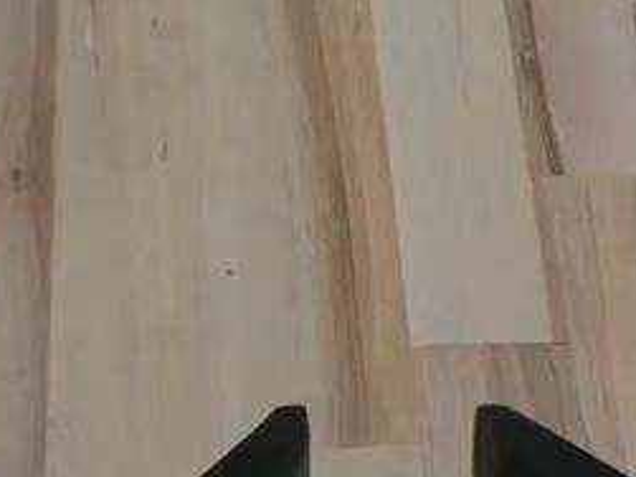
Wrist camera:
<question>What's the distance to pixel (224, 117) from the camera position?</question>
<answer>approx. 9.4in</answer>
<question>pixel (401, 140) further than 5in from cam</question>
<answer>yes</answer>
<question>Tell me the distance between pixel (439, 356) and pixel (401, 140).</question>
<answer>approx. 2.6in</answer>
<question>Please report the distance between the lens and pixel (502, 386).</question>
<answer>approx. 8.6in</answer>
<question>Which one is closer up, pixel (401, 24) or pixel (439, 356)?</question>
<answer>pixel (439, 356)</answer>
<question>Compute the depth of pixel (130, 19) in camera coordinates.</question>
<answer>approx. 9.7in</answer>
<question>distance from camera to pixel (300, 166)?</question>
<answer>approx. 9.3in</answer>
